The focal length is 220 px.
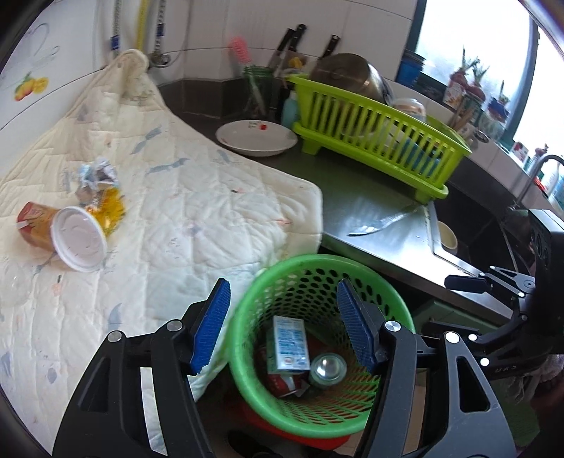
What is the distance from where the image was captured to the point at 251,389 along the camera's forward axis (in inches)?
7.61

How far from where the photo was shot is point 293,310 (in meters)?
0.425

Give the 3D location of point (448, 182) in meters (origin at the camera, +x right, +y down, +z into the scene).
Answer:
(0.564, -0.156, 0.578)

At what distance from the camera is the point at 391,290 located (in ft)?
0.999

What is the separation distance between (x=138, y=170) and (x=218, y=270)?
28.1 centimetres

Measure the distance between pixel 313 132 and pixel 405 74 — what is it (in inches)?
17.24

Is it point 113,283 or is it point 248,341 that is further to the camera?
point 248,341

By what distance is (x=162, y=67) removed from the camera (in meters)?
0.404

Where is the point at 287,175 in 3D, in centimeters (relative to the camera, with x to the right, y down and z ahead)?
(0.6, -9.0, 37.1)

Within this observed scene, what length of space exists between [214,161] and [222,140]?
0.270ft

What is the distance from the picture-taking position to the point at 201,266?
24.5 cm

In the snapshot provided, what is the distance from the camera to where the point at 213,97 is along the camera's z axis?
1.788 feet

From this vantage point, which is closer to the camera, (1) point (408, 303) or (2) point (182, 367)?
(2) point (182, 367)

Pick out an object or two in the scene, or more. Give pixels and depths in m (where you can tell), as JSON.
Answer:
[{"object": "tipped paper cup", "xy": [61, 232]}, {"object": "perforated green plastic basket", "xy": [394, 299], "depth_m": 0.298}]

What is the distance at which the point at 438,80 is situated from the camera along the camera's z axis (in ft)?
1.554

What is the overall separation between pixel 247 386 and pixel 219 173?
0.334 m

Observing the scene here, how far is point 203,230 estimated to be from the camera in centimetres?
28.1

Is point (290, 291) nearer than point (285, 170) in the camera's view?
Yes
